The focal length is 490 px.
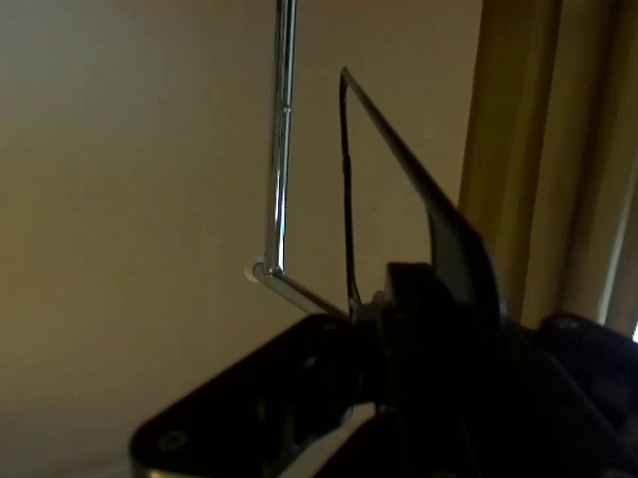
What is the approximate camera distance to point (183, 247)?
97.9cm

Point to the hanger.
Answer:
[457, 259]

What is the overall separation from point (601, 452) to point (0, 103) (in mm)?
872

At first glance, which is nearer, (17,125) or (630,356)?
(630,356)

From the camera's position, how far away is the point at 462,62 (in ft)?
4.529

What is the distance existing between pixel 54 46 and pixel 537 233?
1.005 meters

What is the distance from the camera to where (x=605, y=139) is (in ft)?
3.145

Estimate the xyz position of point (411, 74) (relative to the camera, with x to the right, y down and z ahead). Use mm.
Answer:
(256, -457, 1351)

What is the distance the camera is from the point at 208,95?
893mm

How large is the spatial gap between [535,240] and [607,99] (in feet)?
1.084

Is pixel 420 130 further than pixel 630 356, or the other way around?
pixel 420 130

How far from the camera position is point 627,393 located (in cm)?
10.3

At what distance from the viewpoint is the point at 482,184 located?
122.2 cm

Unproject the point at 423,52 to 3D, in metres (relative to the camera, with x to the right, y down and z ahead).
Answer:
(0.287, -0.513, 1.343)

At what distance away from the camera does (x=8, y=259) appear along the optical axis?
32.10 inches

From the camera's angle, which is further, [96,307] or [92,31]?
[96,307]

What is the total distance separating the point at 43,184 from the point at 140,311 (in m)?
0.309

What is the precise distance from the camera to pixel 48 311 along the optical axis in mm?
883
